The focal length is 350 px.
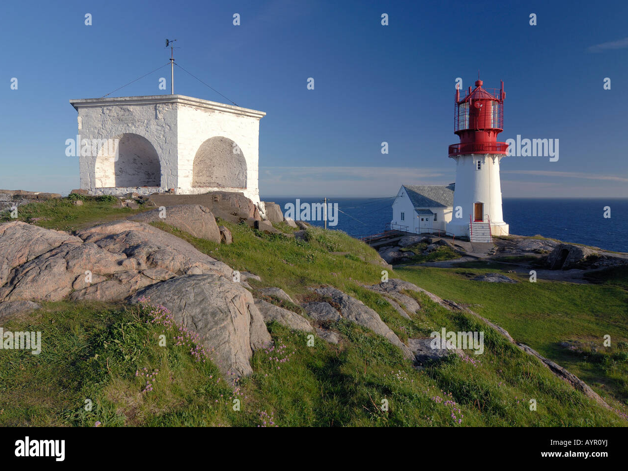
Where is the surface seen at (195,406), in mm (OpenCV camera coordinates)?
(-1713, 2462, 5100)

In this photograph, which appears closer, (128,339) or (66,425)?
(66,425)

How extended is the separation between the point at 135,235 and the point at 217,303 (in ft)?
13.1

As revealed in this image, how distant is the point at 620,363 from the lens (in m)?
11.3

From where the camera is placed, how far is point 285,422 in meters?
5.34

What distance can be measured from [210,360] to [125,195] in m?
14.4

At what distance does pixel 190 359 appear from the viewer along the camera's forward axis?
232 inches

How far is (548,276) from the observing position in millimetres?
24767

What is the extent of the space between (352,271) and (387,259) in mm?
21311

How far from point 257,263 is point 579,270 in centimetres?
2521

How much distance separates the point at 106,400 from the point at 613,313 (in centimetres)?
2145

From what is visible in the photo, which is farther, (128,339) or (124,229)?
(124,229)

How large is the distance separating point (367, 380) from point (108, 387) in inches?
165

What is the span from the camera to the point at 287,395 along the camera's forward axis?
19.6 ft

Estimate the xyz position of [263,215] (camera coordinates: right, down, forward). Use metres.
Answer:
(-2.97, -1.15, 20.65)

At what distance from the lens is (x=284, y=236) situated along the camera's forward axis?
56.1ft

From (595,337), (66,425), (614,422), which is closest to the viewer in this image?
(66,425)

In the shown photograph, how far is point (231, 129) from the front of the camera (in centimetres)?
1883

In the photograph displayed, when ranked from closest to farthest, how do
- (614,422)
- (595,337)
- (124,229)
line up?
(614,422) → (124,229) → (595,337)

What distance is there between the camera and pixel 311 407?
5.80 m

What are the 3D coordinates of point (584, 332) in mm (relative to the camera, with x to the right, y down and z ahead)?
(11167, 4004, 14719)

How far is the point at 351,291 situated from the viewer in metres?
12.3

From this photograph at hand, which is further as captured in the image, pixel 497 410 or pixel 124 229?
pixel 124 229
